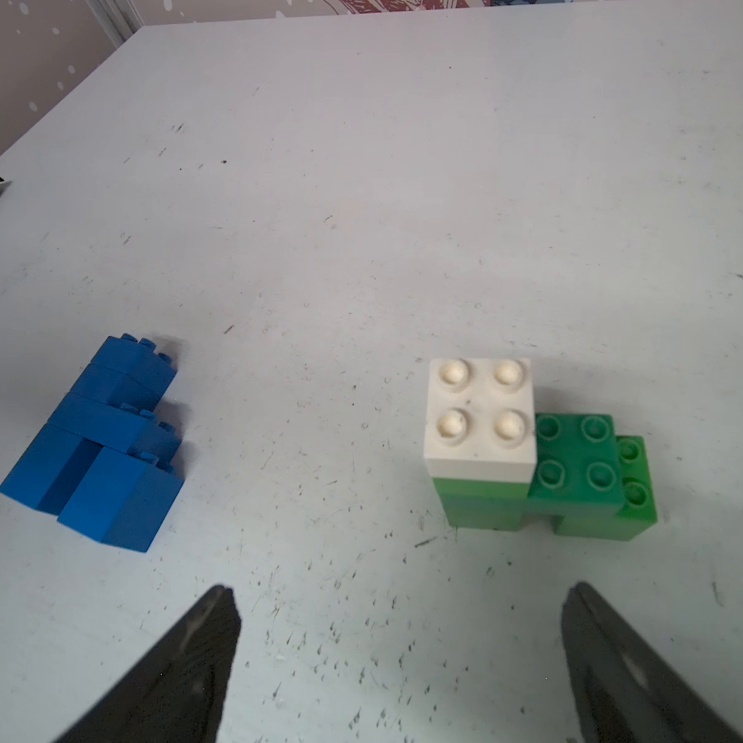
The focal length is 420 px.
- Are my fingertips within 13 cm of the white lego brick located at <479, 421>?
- Yes
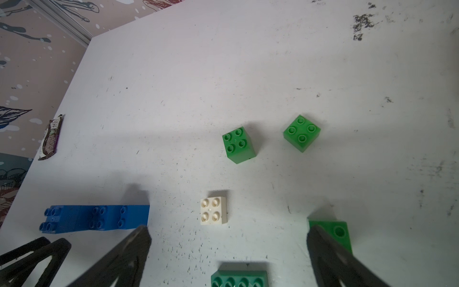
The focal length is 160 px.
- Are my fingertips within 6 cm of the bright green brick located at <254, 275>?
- No
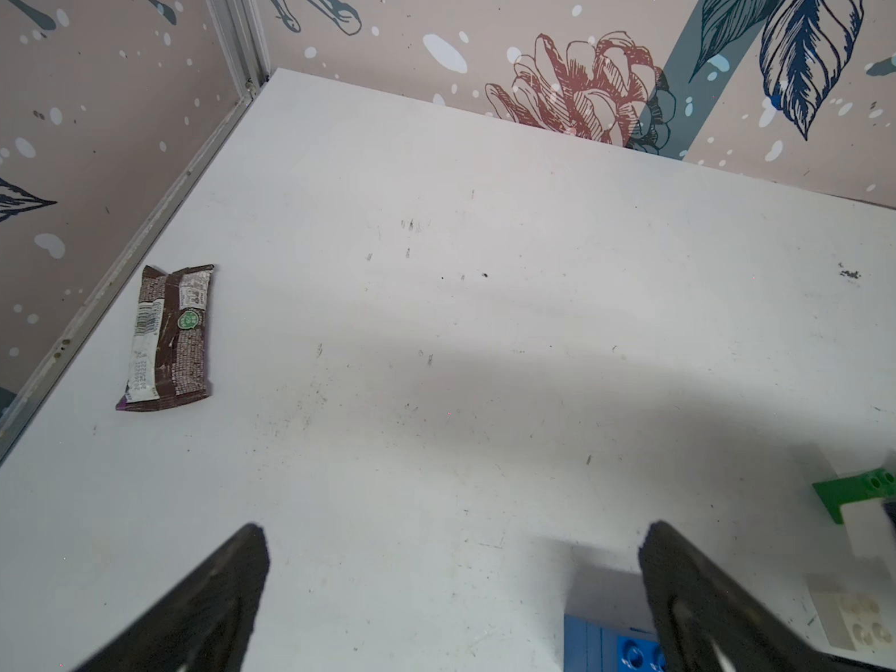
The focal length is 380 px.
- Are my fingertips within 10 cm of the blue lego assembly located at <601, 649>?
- No
